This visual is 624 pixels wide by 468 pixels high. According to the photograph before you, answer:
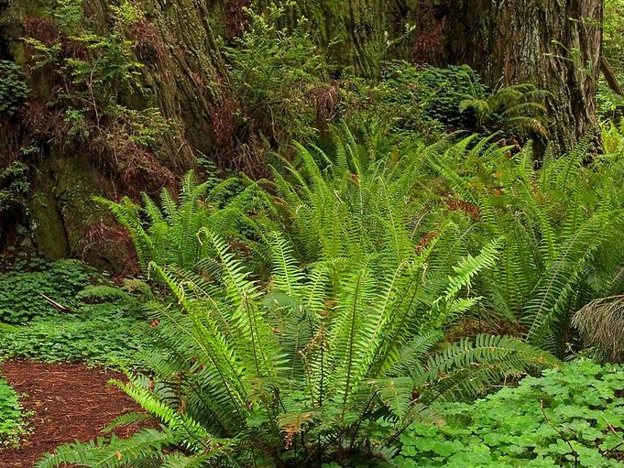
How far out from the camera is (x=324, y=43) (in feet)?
37.0

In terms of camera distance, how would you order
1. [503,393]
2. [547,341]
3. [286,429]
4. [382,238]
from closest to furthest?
[286,429], [503,393], [547,341], [382,238]

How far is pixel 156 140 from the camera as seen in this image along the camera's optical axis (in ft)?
27.9

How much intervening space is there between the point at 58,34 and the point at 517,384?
18.7 feet

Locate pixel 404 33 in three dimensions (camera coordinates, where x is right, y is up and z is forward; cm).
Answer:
(117, 257, 1177)

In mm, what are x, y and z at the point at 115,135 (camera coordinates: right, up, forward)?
(-1805, 908, 8098)

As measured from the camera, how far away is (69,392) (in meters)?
5.91

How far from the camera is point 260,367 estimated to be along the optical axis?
12.0 ft

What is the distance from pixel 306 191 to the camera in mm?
7540

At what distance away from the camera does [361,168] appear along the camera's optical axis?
28.5 feet

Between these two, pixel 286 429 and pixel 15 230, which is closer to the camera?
pixel 286 429

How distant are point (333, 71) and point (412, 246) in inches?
263

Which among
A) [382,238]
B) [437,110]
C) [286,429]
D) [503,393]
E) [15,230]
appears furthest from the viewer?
[437,110]

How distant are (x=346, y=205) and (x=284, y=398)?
3.20m

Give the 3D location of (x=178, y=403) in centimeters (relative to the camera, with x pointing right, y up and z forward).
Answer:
(-58, -74, 378)

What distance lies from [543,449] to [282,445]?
3.34 feet

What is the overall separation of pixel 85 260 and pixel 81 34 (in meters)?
2.06

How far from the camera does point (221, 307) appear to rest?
3.92 meters

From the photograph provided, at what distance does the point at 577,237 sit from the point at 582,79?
6.92 metres

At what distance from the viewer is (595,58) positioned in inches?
457

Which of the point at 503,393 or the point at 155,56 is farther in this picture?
the point at 155,56

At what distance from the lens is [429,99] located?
11.0m

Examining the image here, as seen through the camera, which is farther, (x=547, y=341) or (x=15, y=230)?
(x=15, y=230)
